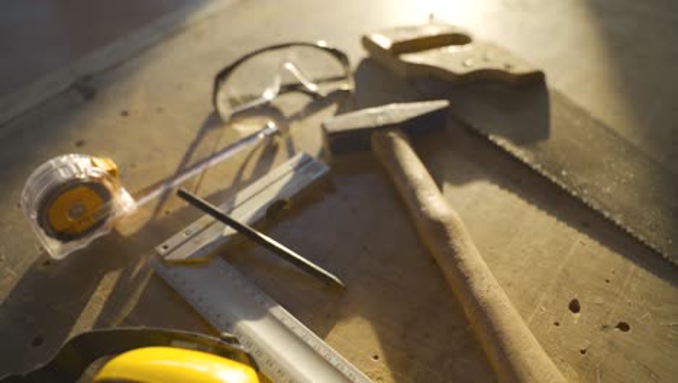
[request] Tell me how far into the scene the spot at pixel (600, 128) sits, measured from the camera. Roughly is fine.
[reply] 66 cm
[request] Could you estimate how far the tape measure located at (74, 200) is from the camera? Roughly is fine.
[reply] 56 cm
[request] am i right that the metal rod located at (261, 238) is further from camera than the clear lens of safety glasses located at (280, 77)
[reply] no
[request] Guess how far the spot at pixel (522, 289) is from the lens. Roughly is fine.
[reply] 54 cm
[request] If I'm looking through this camera, how far away is the spot at pixel (541, 118)? Roughly is fine.
[reply] 67 cm
[request] Is the spot at pixel (333, 203) at less than 26 cm from the camera?
[reply] no
